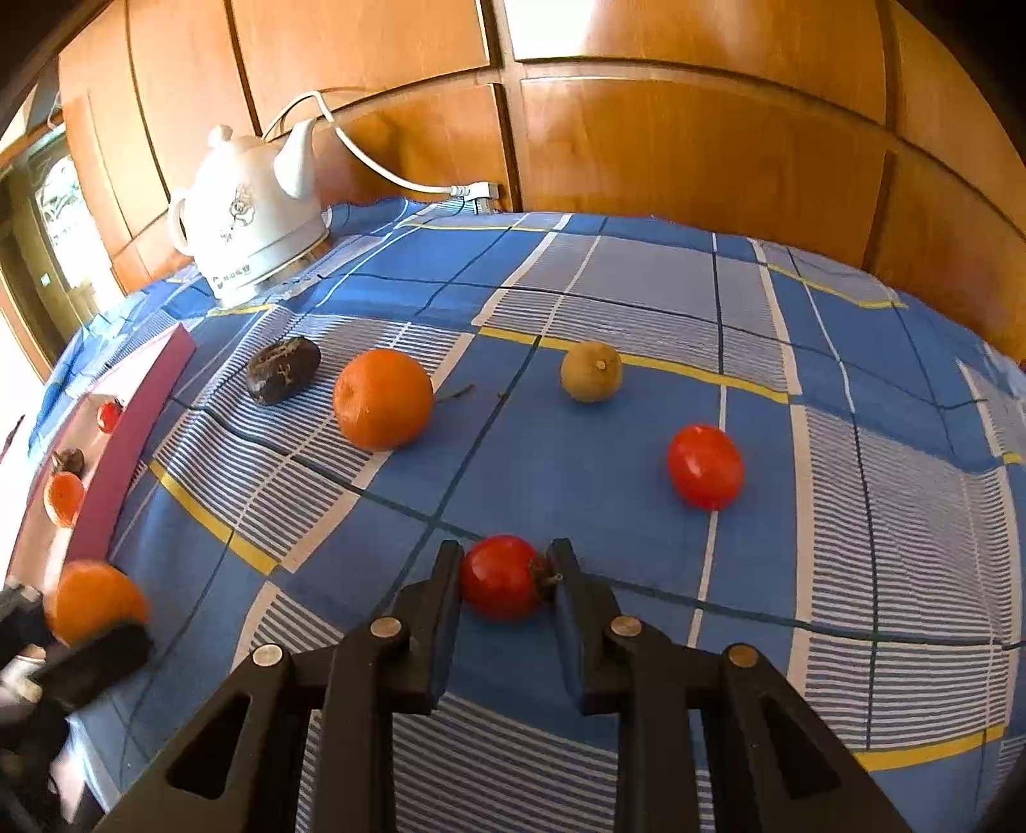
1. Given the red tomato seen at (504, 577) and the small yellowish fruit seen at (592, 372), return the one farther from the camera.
It's the small yellowish fruit.
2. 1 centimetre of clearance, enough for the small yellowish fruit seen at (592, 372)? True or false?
False.
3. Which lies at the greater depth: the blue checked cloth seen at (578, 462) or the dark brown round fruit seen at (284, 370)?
My answer is the dark brown round fruit.
